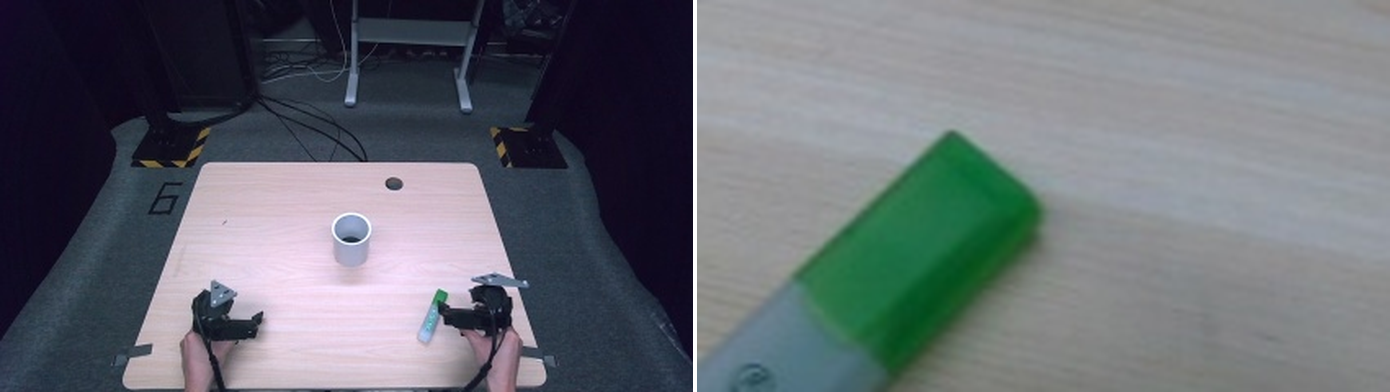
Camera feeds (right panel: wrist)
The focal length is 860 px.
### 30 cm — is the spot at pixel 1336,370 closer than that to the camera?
Yep

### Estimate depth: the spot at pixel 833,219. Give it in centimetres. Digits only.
16.2

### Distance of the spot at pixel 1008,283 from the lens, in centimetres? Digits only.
15.7

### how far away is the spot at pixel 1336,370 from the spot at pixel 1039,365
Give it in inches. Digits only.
1.9

